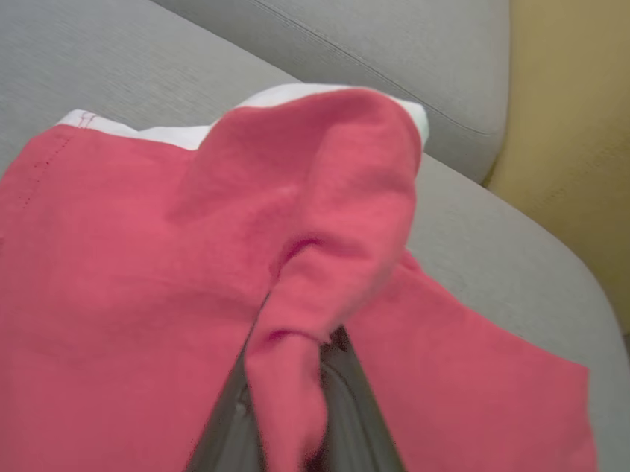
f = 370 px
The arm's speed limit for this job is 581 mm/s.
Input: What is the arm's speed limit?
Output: The arm's speed limit is 581 mm/s.
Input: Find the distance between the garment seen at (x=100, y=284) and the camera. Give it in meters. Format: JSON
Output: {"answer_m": 0.138}
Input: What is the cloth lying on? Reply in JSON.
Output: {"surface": "grey upholstered seat"}
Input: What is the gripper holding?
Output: A red cloth with white edging
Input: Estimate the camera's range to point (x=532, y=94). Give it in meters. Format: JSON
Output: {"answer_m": 0.580}
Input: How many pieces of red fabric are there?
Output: There is one piece of red fabric.
